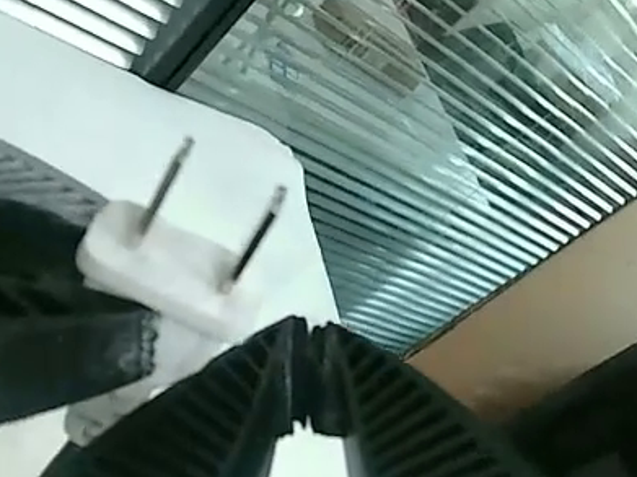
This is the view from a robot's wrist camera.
Find the distance between pixel x=246, y=88 and pixel x=56, y=435.
A: 19.6 centimeters B: 50.3 centimeters C: 31.4 centimeters
Answer:
B
How far is pixel x=246, y=88 from where the picture was taken?
A: 86.2 centimeters B: 122.0 centimeters
Answer:
A
How long would a straight line from pixel x=435, y=424 to pixel x=634, y=284 be?
A: 84.8 centimeters B: 139.7 centimeters C: 31.2 centimeters D: 51.4 centimeters
Answer:
B
Pixel x=634, y=284 vs pixel x=56, y=435, which is nearer the lens?
A: pixel x=634, y=284 B: pixel x=56, y=435
Answer:
B
Tell me the distance between the camera and pixel x=559, y=275.
A: 70.4 centimeters B: 133.9 centimeters C: 254.5 centimeters D: 37.0 centimeters
Answer:
B
